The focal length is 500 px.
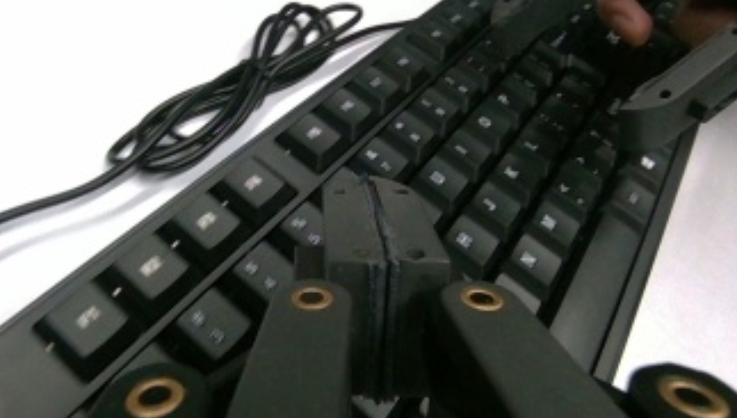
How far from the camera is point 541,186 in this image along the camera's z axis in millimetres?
187

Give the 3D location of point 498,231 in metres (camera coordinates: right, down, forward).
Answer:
(0.041, 0.007, 0.163)

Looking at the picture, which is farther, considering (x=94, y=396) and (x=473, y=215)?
(x=473, y=215)

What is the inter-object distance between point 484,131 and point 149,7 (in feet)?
0.509

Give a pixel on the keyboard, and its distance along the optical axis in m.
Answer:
(576, 90), 0.221 m

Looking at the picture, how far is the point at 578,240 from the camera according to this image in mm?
180

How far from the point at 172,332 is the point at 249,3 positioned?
17.0 cm

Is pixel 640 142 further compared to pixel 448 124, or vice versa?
pixel 448 124

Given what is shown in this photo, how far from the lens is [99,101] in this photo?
0.173m

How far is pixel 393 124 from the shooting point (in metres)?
0.176

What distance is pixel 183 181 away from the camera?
16.3cm

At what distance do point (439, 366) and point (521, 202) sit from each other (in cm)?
11.1

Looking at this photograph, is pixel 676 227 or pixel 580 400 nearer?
pixel 580 400

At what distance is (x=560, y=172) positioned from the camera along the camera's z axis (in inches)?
7.41

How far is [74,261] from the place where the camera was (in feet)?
0.452

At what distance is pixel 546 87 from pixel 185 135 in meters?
0.150

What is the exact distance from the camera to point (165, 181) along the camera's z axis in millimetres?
161

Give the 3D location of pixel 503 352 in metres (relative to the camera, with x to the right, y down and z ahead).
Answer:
(0.016, 0.017, 0.061)
